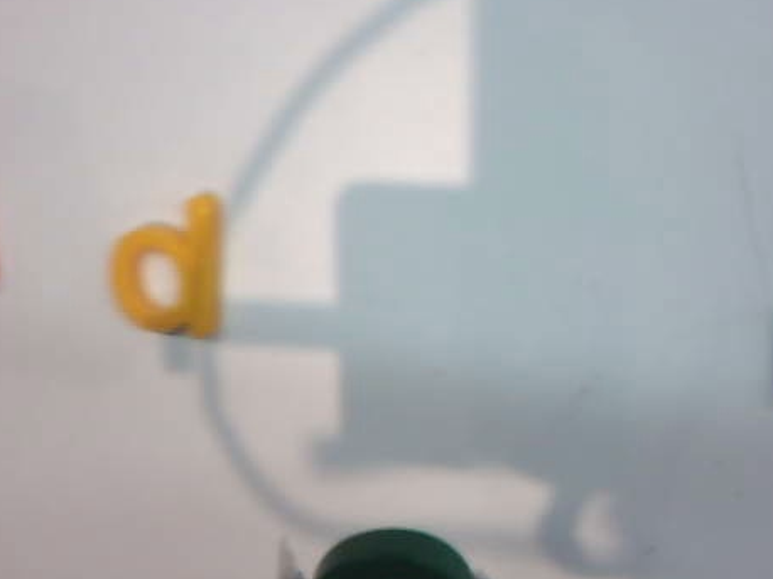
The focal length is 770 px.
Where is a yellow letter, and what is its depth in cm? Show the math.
Location: (194, 252)
Opposite edges: (112, 265), (220, 265)
Span in pixels = 220 − 112 = 108 px
Physical span ≈ 2.5 cm
Distance from the camera = focal length × physical span / span in pixels = 770 × 2.5 / 108 = 17.8 cm
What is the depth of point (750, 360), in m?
0.162
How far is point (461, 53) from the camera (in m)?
0.149
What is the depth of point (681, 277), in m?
0.158
